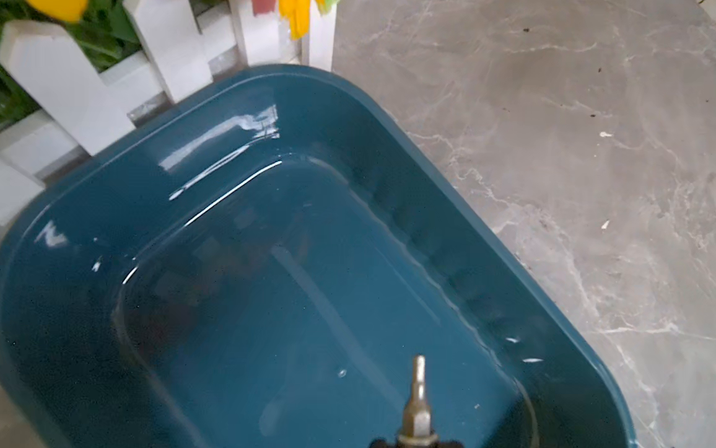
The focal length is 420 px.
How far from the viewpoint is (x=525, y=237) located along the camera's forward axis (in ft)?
0.85

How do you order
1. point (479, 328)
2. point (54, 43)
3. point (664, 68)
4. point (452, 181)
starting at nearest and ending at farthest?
point (54, 43)
point (479, 328)
point (452, 181)
point (664, 68)

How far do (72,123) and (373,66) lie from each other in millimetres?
179

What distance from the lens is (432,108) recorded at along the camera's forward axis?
278 mm

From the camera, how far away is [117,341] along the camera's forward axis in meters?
0.21

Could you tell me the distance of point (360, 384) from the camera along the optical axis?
0.22 m

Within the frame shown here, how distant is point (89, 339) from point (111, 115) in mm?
94

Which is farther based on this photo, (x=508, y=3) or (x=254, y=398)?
(x=508, y=3)

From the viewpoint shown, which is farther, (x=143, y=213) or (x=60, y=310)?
(x=143, y=213)

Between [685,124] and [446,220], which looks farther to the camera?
[685,124]

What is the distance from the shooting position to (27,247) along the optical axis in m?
0.16

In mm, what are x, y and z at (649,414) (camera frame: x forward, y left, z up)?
(238, -184, -112)

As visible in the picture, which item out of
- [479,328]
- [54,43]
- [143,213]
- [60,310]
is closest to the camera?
[54,43]

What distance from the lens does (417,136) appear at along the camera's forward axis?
10.64 inches

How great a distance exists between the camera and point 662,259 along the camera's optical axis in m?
0.27

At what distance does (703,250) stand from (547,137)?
0.14 m

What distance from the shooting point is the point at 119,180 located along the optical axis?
179mm

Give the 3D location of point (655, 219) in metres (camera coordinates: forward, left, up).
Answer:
(0.278, -0.219, 0.003)

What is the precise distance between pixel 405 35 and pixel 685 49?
0.25m

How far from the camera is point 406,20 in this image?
11.59 inches

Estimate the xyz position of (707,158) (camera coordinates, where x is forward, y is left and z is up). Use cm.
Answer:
(30.0, -28.1, 4.9)

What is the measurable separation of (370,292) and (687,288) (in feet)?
0.75

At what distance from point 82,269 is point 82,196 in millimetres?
36
